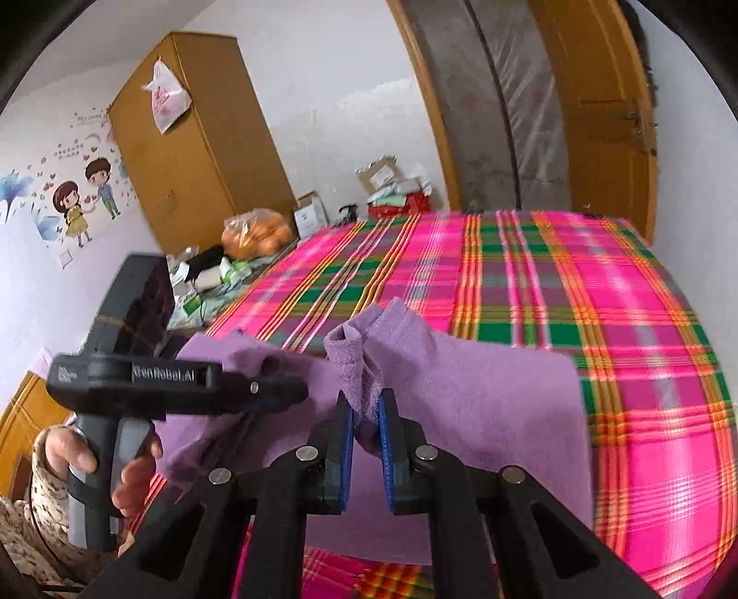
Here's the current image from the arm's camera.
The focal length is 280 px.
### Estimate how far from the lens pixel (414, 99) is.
around 1114 mm

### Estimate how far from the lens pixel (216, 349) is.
around 354 mm

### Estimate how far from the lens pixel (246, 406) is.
around 154 mm

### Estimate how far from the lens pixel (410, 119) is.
around 1196 mm

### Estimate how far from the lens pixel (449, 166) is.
around 1315 mm

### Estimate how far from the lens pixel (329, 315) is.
around 376 mm

